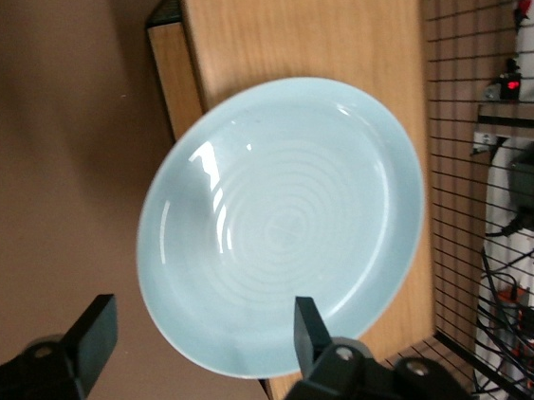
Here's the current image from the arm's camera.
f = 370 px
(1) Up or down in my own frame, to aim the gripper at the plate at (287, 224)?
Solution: up
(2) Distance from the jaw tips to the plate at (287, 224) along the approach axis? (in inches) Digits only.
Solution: 2.5
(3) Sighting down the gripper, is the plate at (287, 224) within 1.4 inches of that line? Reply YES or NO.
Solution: NO.
